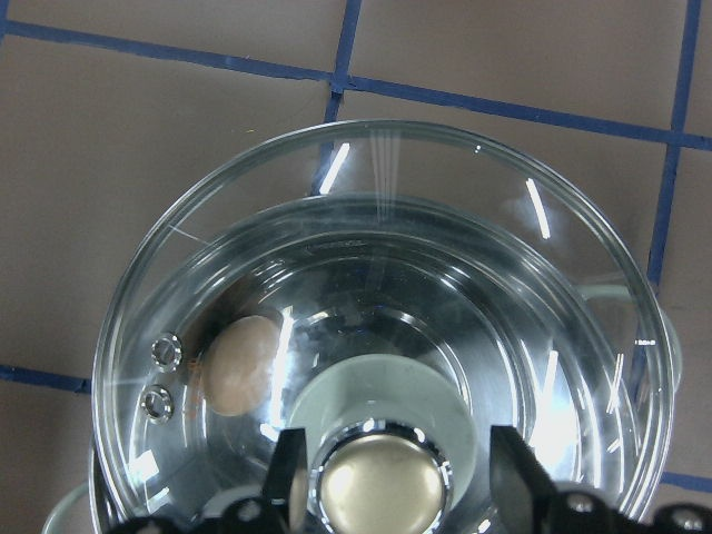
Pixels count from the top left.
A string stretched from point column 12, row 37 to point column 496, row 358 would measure 38cm.
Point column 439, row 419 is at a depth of 16cm.
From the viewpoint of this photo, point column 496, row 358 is 25cm away.
